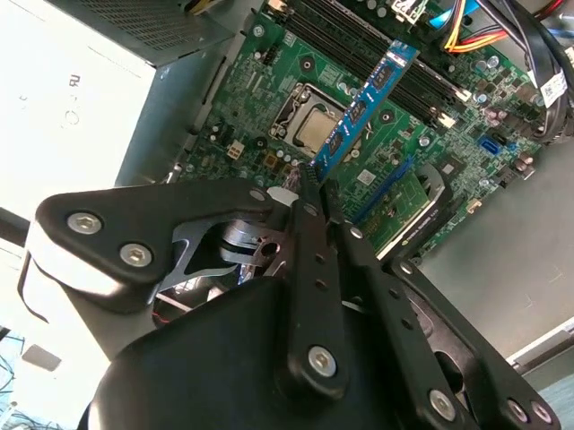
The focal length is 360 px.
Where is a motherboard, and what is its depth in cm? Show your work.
Position in the image: (447, 141)
Edges: (234, 63), (527, 178)
Apparent size = √((527 − 234)² + (178 − 63)²) = 315 px
Physical size ≈ 25.0 cm
Depth = focal length × physical size / apparent size = 360 × 25.0 / 315 = 28.6 cm
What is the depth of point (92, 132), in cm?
16.2
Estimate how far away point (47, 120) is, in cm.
16.1
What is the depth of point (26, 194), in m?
0.183
